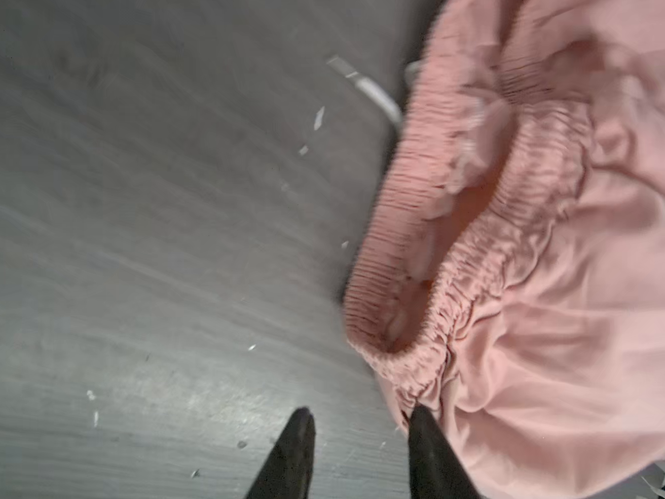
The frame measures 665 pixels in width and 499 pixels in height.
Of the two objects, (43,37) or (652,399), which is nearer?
(43,37)

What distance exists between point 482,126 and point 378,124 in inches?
2.32

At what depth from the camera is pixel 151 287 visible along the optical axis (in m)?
0.160

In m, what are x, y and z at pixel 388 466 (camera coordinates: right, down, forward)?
(0.041, 0.146, 0.249)

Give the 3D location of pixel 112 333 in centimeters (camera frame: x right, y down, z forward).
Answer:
(-9.4, 3.4, 15.6)

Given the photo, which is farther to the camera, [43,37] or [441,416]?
[441,416]

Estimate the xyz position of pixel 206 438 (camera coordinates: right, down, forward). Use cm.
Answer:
(-6.3, 9.0, 18.4)

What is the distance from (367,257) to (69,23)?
16.4 cm

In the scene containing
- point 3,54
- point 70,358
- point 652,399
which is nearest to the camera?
point 3,54

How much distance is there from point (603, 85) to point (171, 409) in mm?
264

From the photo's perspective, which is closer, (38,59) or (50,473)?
(38,59)

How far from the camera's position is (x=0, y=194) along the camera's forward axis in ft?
0.431

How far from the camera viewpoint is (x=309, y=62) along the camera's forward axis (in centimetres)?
17.4

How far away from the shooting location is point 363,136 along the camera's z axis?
0.638ft

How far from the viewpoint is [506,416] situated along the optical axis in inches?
7.40

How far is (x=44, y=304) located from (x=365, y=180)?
0.155 m

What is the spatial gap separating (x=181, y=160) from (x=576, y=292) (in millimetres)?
201

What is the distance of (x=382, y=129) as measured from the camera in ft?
0.655

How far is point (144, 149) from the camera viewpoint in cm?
14.9

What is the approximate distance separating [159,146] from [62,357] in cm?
8.9

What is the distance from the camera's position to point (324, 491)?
22.6cm

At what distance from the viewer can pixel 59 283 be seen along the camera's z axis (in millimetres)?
144

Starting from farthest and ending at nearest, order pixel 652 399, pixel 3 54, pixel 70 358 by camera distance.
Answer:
pixel 652 399 → pixel 70 358 → pixel 3 54
